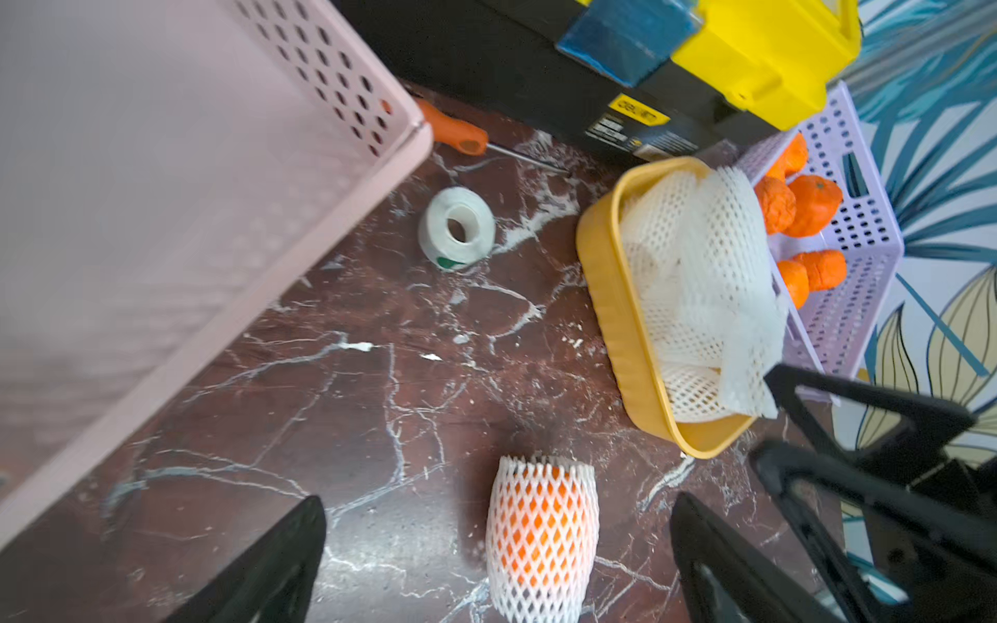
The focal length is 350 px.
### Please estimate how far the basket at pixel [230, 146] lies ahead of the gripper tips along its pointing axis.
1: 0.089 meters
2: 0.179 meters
2: 0.179 meters

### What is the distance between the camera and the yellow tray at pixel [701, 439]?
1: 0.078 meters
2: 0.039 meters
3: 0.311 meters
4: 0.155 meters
3: 0.311 meters

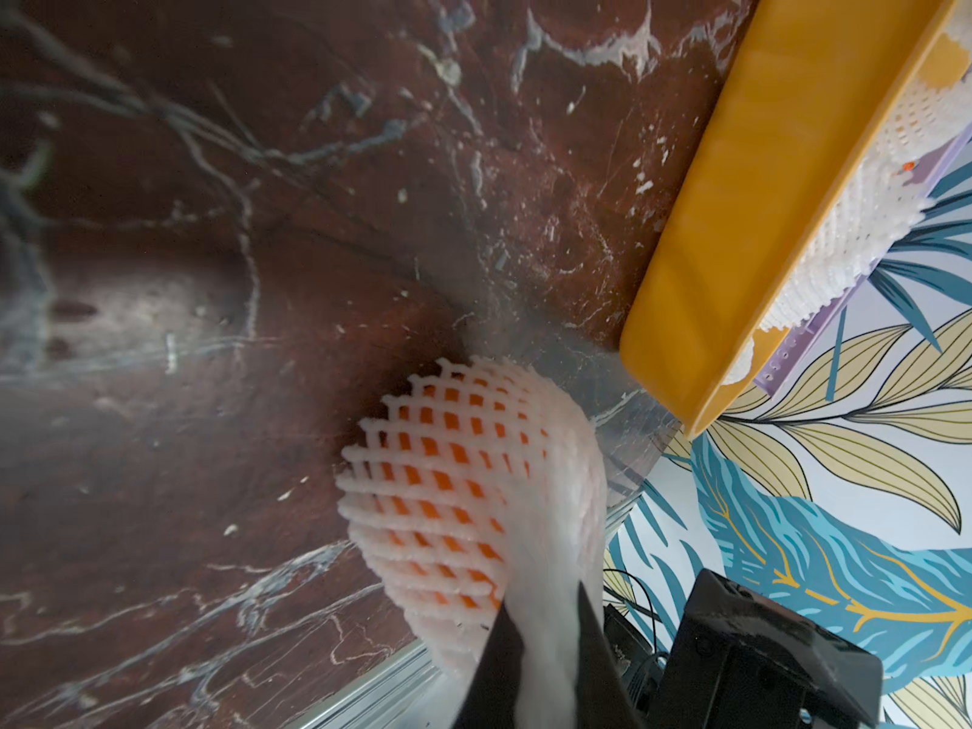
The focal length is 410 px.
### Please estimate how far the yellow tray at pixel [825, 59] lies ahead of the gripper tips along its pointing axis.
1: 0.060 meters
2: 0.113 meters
2: 0.113 meters

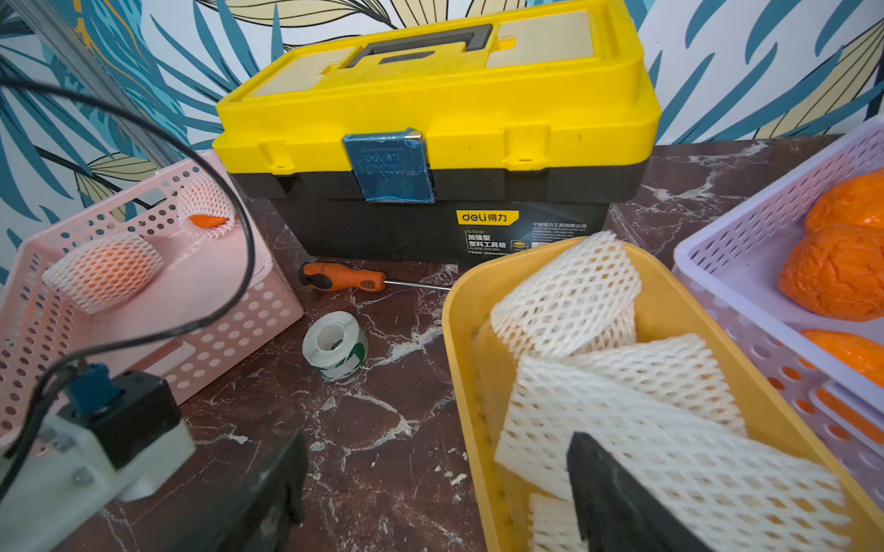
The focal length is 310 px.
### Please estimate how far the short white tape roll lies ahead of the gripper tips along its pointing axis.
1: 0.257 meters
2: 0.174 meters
2: 0.174 meters

